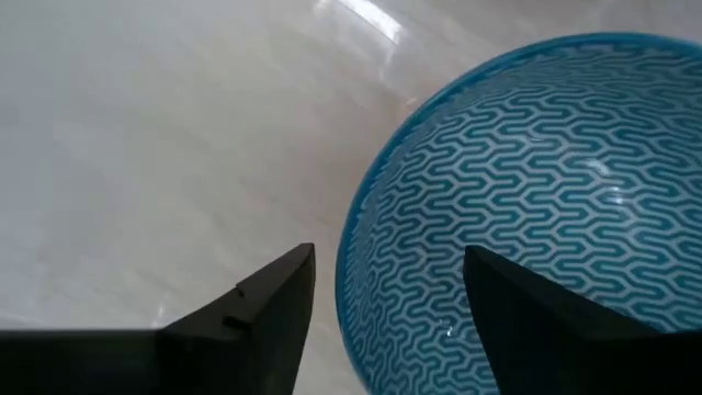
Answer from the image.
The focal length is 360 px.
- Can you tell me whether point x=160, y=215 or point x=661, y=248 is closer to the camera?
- point x=661, y=248
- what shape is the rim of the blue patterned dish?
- round and curved
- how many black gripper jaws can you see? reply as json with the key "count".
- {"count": 2}
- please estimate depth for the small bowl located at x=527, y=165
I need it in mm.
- 115 millimetres
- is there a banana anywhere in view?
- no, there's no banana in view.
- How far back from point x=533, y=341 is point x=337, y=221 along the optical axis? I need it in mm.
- 72 millimetres
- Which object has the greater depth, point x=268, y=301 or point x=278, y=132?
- point x=278, y=132
